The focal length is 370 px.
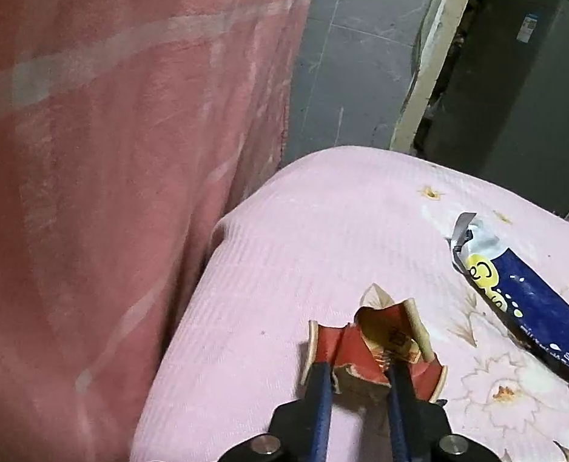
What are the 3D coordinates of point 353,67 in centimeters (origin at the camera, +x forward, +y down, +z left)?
(56.0, -27.0, -10.1)

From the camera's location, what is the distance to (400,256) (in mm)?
183

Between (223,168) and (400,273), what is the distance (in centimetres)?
14.2

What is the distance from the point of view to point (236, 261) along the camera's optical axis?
0.178m

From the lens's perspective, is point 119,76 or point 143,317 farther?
point 143,317

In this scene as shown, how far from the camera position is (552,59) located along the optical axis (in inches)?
29.16

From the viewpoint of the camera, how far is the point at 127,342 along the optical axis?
144 mm

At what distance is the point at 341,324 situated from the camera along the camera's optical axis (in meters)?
0.144

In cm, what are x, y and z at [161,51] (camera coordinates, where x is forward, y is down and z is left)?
(10.6, -5.8, 4.2)

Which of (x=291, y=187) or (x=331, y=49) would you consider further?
(x=331, y=49)

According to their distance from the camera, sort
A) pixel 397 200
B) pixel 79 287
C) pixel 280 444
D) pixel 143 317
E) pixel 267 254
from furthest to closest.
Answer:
pixel 397 200 → pixel 267 254 → pixel 143 317 → pixel 79 287 → pixel 280 444

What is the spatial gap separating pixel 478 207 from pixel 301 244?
0.142 meters

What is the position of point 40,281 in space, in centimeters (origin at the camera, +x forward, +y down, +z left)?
(7.6, 1.0, 6.1)

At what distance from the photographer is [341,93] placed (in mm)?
589

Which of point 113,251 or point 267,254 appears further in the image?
point 267,254

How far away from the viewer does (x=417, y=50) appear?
529 mm

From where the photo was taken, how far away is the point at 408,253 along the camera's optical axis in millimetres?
186

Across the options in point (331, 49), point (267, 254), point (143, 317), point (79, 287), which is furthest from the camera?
point (331, 49)

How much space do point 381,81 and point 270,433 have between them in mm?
594

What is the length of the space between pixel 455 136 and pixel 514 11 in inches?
19.92

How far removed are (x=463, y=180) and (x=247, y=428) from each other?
247 millimetres

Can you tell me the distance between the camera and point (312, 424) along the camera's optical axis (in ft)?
0.272

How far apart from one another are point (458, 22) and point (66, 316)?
25.11 inches
